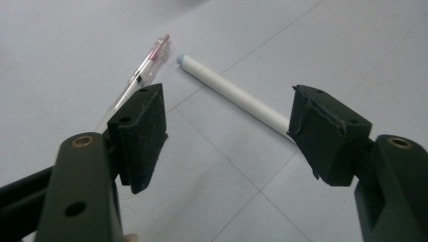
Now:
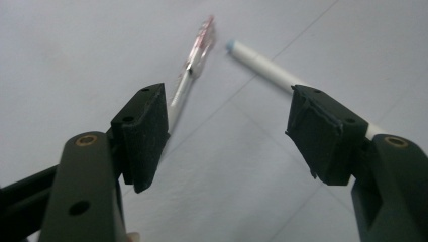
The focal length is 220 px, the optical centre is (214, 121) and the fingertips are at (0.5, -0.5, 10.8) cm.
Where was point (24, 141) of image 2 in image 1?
out of view
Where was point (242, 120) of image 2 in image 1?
[185, 127]
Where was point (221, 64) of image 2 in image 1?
[172, 76]
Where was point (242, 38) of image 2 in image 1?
[194, 55]
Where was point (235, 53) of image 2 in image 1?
[184, 65]
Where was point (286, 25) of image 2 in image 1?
[235, 47]
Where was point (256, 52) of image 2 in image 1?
[203, 65]
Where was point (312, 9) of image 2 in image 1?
[260, 36]
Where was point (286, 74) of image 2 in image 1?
[232, 86]
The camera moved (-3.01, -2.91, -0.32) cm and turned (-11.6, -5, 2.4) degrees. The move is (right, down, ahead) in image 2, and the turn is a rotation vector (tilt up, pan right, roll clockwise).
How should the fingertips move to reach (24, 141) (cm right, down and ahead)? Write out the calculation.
In image 1: out of view, so can't triangulate
Estimated depth ≈ 18.8 cm
Right of the camera ≈ -16.4 cm
Down from the camera ≈ 1.8 cm
Offset = (right, down, depth) - fingertips = (-16.4, 1.8, 18.8) - (0.5, -0.5, 10.8) = (-16.9, 2.3, 8.0) cm
If I closed now, would that point be between the fingertips? no
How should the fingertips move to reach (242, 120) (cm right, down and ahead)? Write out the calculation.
In image 1: (185, 127)
Lens distortion: small
With the camera's turn undone = (185, 127) rotated by (11.6, 5, -2.4) degrees = (203, 83)
Parallax in x = 203 - 242 = -39 px
Pixels from centre = 203 - 214 = -11 px
Depth = (focal length · move right - pixels from centre · move ahead) / parallax = (220 · (-3.01) - (-11) · (-0.32)) / (-39) = (-662.2 - 3.52) / (-39) = -665.72 / (-39) = 17.1 cm
Right of the camera = (x - centre x) · depth / focal length = (242 - 214) · 17.1 / 220 = 2.2 cm
Down from the camera = (y - centre y) · depth / focal length = (120 - 121) · 17.1 / 220 = -0.1 cm
Offset = (right, down, depth) - fingertips = (2.2, -0.1, 17.1) - (0.5, -0.5, 10.8) = (1.7, 0.4, 6.3) cm
If I closed now, would that point be between the fingertips? no
